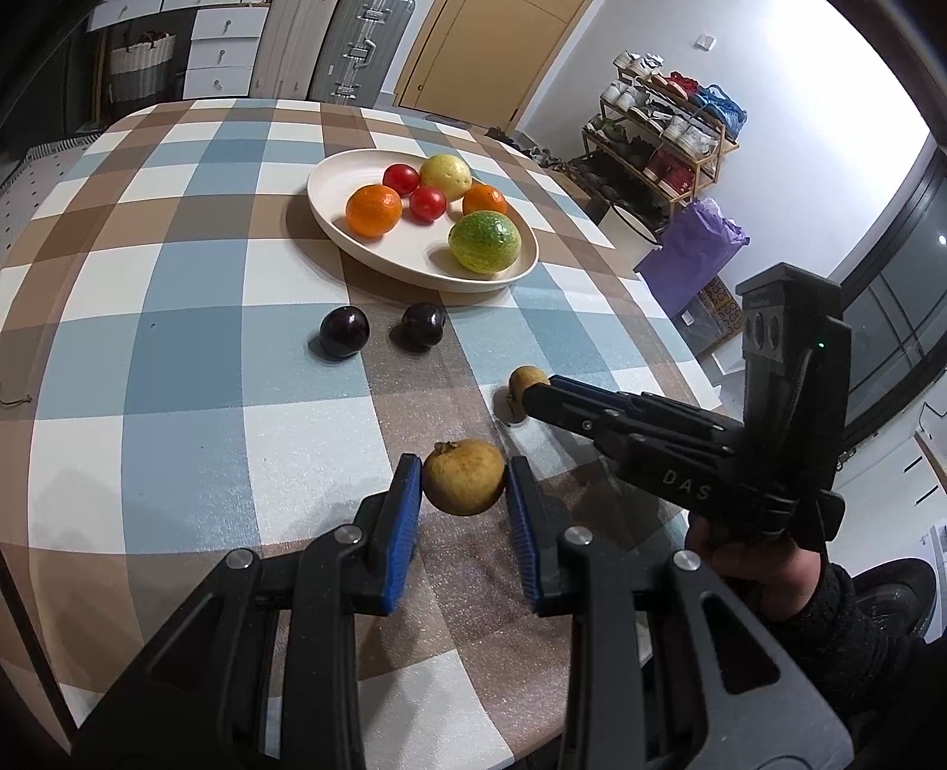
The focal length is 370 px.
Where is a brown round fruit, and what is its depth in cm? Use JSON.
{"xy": [461, 477], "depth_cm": 11.1}
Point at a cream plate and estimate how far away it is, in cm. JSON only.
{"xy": [415, 255], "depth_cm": 25.5}
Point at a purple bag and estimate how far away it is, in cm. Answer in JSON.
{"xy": [698, 241], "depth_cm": 110.8}
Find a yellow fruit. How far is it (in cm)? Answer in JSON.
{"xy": [445, 172], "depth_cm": 28.2}
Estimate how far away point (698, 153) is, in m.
1.049
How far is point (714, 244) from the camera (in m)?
1.062
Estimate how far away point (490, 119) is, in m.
2.165
